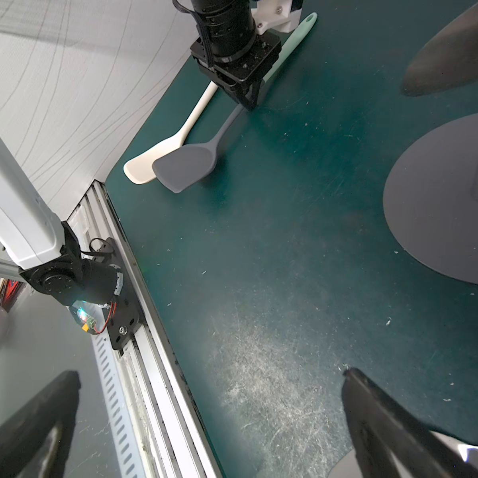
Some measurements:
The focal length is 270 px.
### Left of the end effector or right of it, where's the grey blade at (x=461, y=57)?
Hmm, right.

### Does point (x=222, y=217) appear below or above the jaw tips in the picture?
Point (x=222, y=217) appears above the jaw tips in the picture.

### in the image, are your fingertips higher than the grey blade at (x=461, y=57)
No.

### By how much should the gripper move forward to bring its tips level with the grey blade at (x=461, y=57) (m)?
Around 0.119 meters to go.

